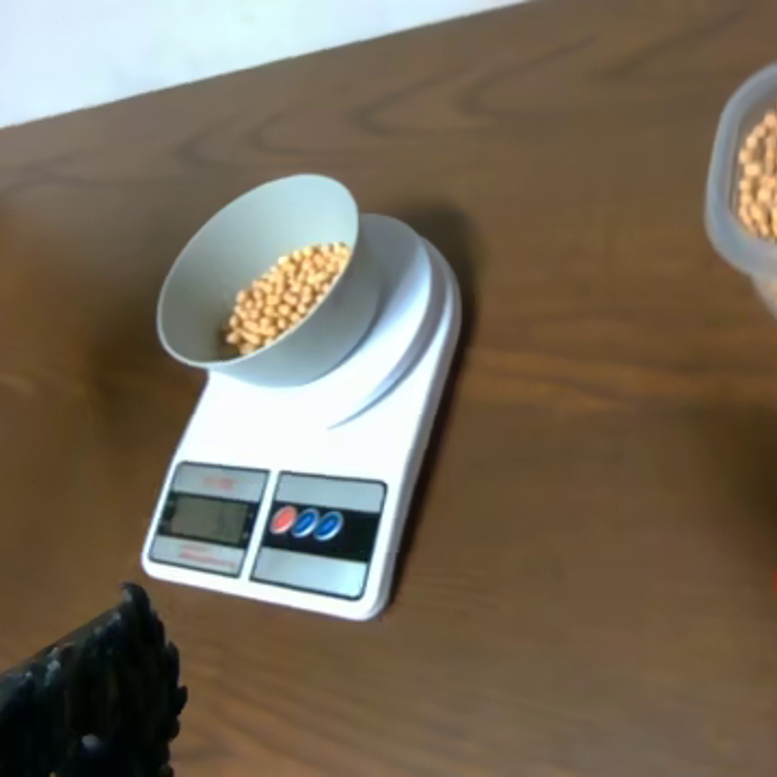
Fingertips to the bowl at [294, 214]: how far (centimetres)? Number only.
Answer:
34
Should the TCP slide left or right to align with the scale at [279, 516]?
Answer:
left
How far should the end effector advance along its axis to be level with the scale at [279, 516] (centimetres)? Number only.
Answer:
22
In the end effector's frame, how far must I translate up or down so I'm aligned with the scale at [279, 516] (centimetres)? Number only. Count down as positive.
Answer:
13
